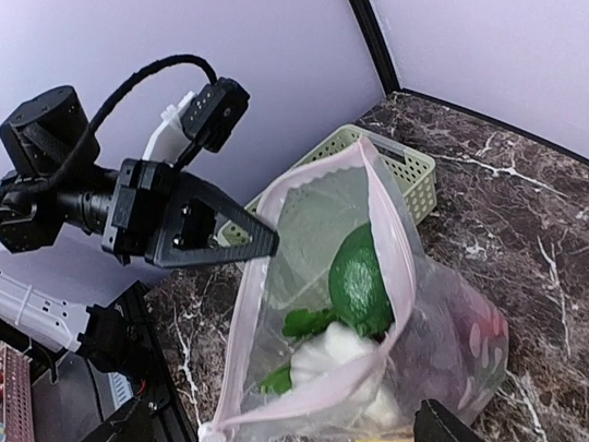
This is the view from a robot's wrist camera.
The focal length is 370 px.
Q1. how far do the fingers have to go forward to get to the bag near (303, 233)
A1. About 16.9 centimetres

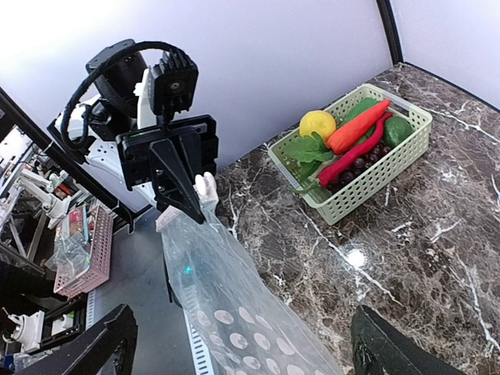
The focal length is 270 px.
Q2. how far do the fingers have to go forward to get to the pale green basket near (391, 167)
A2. About 34.7 centimetres

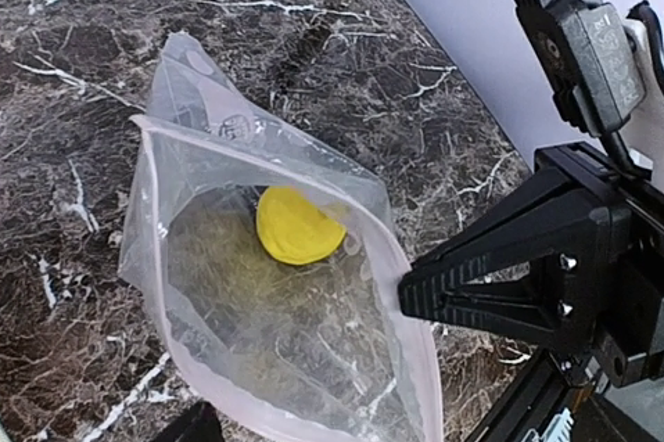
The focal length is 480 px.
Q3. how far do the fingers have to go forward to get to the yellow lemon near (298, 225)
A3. About 27.6 centimetres

